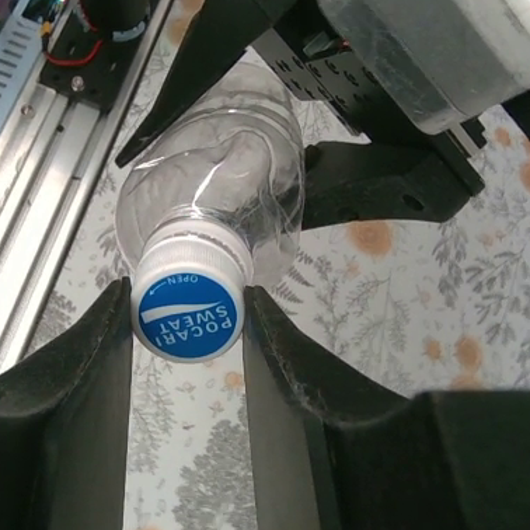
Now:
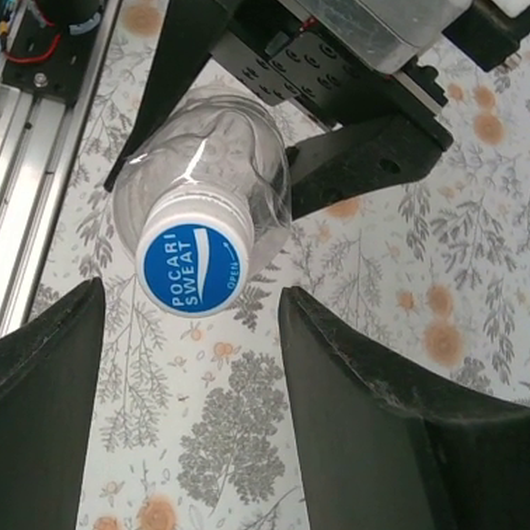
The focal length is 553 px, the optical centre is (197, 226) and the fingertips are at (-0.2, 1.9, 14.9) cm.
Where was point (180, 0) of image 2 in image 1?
out of view
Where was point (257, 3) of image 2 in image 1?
[302, 8]
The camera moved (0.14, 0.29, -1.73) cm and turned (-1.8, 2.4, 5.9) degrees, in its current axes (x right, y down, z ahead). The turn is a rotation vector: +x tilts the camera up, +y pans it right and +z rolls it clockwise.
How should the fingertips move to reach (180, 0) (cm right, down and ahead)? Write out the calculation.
Match in image 1: out of view, so can't triangulate
Depth: about 17.4 cm
Right of the camera = (x - centre x) * depth / focal length = (180 - 197) * 17.4 / 553 = -0.5 cm
Down from the camera = (y - centre y) * depth / focal length = (0 - 226) * 17.4 / 553 = -7.1 cm
Offset = (right, down, depth) - fingertips = (-0.5, -7.1, 17.4) - (-0.2, 1.9, 14.9) = (-0.3, -9.0, 2.5) cm
Between the fingers? no
